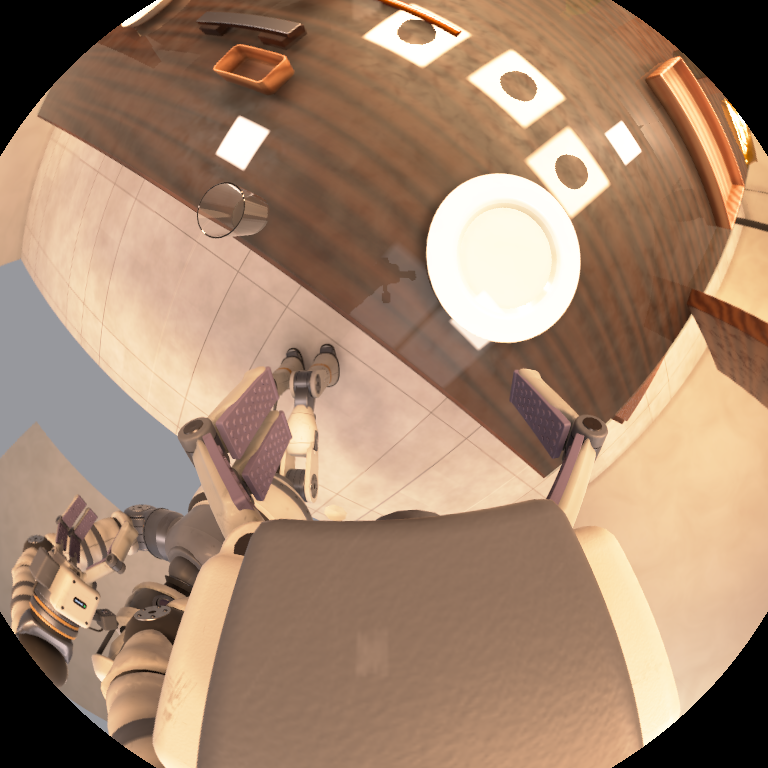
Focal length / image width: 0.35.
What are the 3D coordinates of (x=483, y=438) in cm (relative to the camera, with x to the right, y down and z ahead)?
(59.3, 32.5, 150.8)

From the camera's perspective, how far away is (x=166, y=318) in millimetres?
1119

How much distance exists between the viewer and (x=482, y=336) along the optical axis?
0.385 metres

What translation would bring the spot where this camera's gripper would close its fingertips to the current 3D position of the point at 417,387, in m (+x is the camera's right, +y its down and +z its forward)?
(0.161, 0.012, 1.205)

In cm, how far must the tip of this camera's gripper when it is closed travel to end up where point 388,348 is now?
28.9

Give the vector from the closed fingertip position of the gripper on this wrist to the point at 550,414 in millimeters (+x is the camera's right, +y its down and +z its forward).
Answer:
(61, 7, -39)

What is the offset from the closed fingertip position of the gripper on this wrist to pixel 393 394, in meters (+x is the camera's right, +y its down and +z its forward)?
(0.042, 0.047, 1.223)

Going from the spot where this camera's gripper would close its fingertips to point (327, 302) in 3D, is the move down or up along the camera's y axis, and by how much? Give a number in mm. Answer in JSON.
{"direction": "up", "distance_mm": 126}

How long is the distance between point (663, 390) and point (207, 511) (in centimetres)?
286.2

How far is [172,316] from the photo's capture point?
1.117 meters

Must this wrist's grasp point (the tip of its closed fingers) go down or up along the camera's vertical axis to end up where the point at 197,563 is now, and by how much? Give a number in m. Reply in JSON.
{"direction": "down", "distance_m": 0.290}

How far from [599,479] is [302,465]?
2482 mm

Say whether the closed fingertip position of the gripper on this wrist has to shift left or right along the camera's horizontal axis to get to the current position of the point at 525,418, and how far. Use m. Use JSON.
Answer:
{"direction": "right", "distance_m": 0.061}

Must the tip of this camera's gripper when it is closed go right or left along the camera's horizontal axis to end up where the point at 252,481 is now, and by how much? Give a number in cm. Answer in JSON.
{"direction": "left", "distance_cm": 6.1}

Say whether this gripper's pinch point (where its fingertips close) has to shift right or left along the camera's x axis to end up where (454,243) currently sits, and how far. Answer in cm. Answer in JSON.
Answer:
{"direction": "right", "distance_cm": 9.0}

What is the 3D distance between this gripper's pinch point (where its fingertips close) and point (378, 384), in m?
1.195

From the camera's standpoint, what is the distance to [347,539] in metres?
0.020

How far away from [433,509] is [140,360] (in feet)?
7.567

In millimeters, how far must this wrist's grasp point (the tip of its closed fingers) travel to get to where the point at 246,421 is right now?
71

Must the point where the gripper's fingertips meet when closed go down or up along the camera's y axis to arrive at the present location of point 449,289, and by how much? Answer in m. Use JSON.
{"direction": "up", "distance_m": 0.138}
